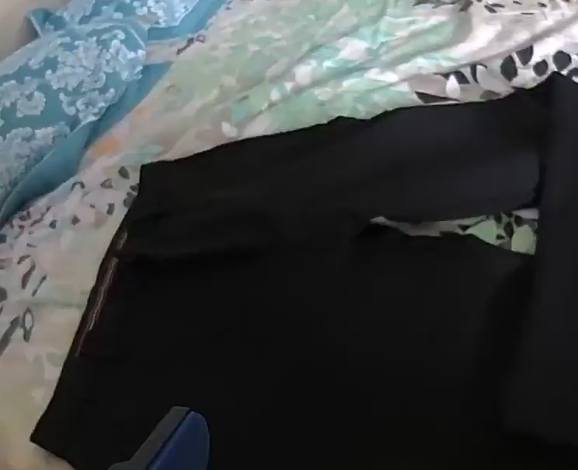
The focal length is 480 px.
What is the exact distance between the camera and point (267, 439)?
0.968 feet

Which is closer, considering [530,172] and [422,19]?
[530,172]

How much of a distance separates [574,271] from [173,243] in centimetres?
33.9

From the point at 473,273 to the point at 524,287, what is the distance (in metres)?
0.040

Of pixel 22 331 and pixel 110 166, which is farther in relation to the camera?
pixel 110 166

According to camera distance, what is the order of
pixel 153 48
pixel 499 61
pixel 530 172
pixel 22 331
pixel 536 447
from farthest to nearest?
pixel 153 48, pixel 499 61, pixel 22 331, pixel 530 172, pixel 536 447

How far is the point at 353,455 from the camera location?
0.894 ft

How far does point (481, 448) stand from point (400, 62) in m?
0.508

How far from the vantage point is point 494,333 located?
0.976 feet

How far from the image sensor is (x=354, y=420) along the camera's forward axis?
0.945ft

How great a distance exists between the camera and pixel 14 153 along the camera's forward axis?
608mm

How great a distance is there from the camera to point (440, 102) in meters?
0.532

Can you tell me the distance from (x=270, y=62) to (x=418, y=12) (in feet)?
0.844

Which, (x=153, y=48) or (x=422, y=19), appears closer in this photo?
(x=422, y=19)

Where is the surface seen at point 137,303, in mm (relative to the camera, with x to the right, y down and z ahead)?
(-136, 57, 410)

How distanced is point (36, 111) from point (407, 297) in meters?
0.630

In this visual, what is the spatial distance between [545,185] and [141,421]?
380mm

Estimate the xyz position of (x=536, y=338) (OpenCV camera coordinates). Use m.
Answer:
(0.159, 0.067, 0.277)

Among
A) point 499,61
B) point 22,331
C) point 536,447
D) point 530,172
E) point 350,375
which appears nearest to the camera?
point 536,447

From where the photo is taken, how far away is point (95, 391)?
353 millimetres

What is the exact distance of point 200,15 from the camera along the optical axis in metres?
0.913

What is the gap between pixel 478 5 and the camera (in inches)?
26.76

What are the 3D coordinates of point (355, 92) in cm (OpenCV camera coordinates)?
(7.8, -17.9, 58.1)
